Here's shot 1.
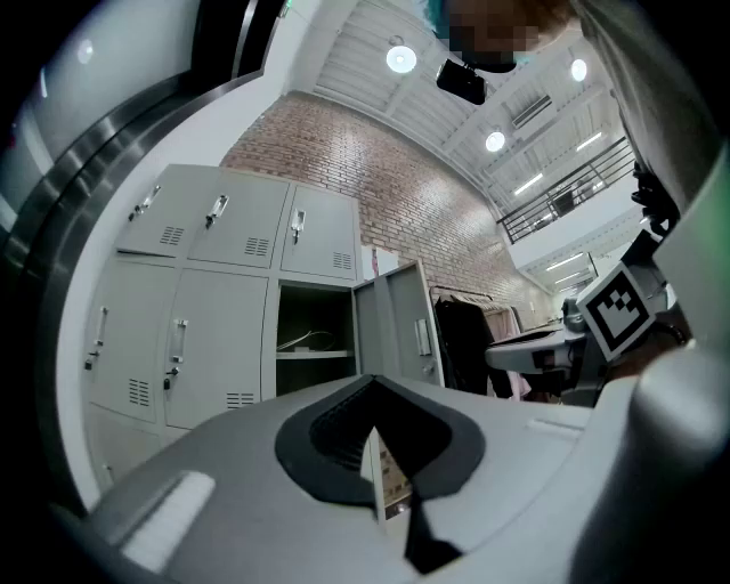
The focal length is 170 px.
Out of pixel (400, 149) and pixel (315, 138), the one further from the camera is pixel (400, 149).
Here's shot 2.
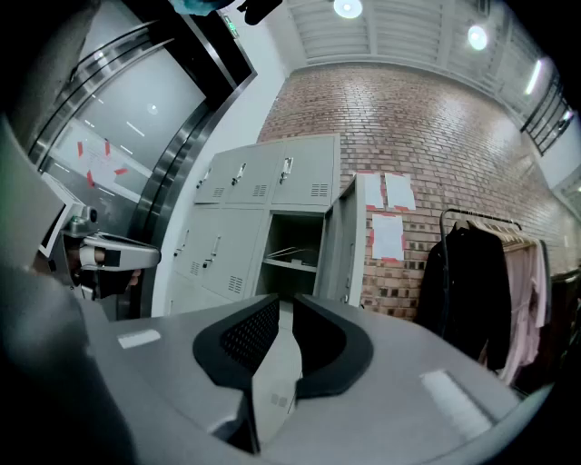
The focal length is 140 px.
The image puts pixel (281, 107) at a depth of 1625 millimetres.
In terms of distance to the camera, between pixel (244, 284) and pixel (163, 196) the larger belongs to pixel (163, 196).
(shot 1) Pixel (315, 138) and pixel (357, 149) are 558 millimetres apart.
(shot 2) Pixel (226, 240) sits 614 millimetres from the camera.
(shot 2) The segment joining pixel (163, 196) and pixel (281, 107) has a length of 1966 millimetres.
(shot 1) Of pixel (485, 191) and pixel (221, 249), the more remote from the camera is pixel (485, 191).
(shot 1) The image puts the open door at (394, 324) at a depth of 443 millimetres.
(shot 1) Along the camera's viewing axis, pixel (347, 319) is 609 millimetres out.
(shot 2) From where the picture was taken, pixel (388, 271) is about 697 millimetres away.
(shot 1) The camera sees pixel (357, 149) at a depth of 1847 millimetres.
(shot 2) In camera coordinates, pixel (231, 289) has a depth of 528 millimetres.
